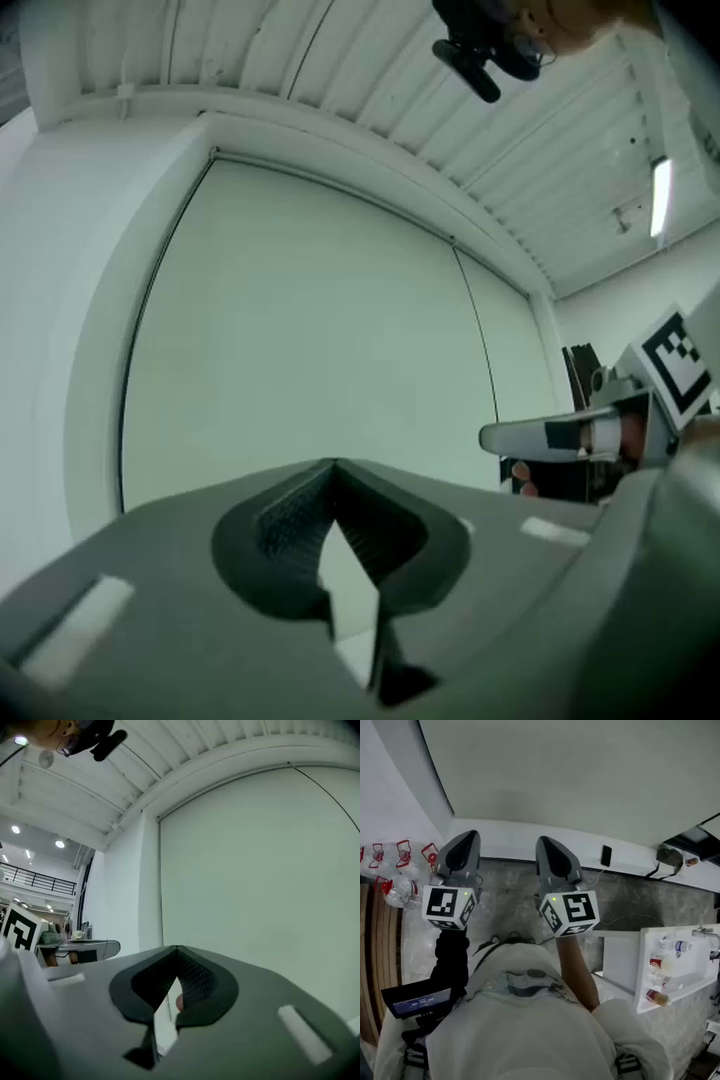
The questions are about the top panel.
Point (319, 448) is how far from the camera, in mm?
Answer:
Approximately 568 mm
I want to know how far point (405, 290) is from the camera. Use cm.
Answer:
Approximately 97.7 cm
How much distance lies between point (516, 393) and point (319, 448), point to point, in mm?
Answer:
Approximately 1374 mm
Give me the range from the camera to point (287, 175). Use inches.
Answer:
Approximately 33.5 in
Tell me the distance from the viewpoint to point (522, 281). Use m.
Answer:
Approximately 2.058 m
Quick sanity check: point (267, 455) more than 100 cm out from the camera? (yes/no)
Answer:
No
